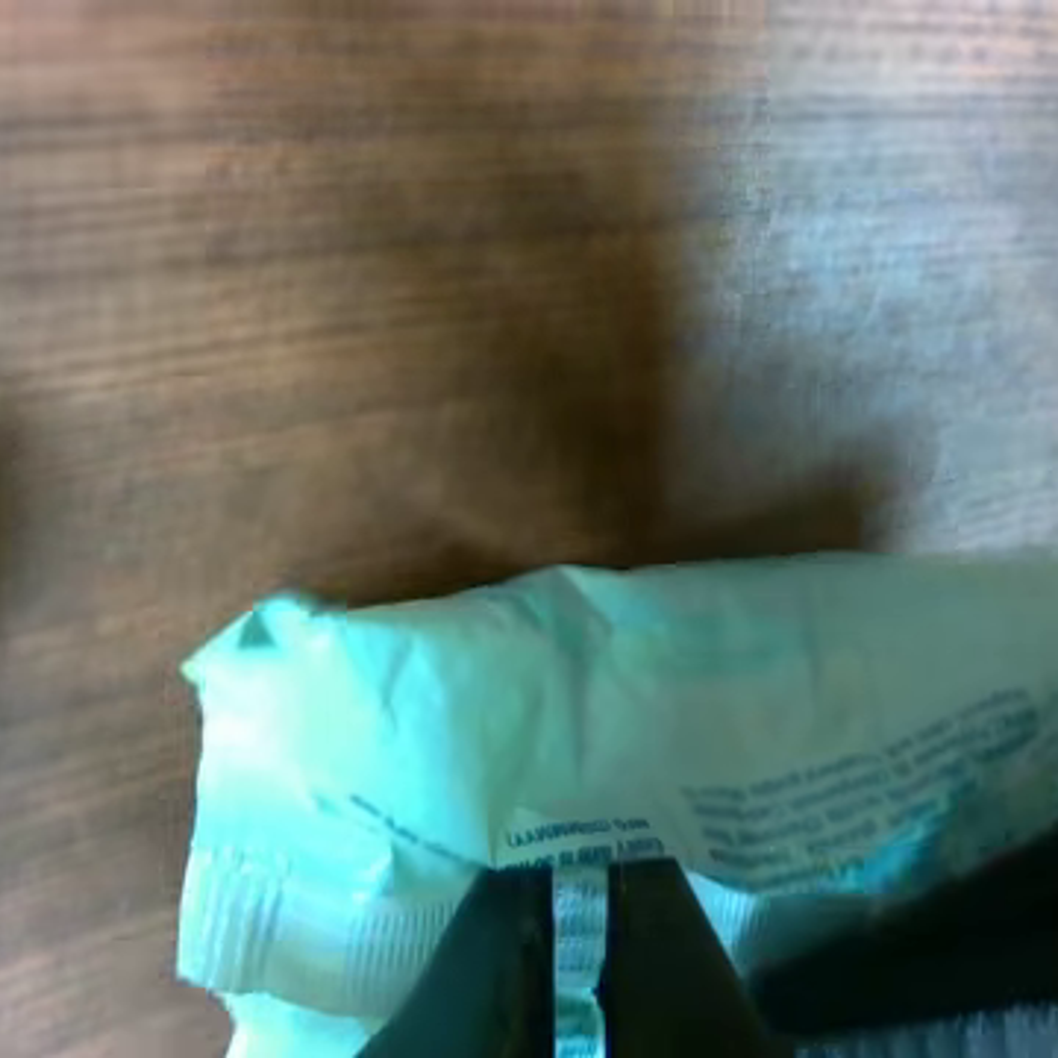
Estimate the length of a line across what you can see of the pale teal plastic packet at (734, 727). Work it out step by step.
Physical size ≈ 4.3 cm
Edges: (718, 566), (759, 961)
Size in the image = √((759 - 718)² + (961 - 566)²) = 397 px
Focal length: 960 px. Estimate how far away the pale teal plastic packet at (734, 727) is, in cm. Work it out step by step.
Distance = focal length · physical size / size in the image = 960 · 4.3 / 397 = 10.4 cm
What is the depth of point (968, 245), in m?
0.133
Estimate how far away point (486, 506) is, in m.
0.108
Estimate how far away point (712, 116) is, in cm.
11.0
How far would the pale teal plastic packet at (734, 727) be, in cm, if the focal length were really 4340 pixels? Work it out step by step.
Distance = focal length · physical size / size in the image = 4340 · 4.3 / 397 = 47.0 cm
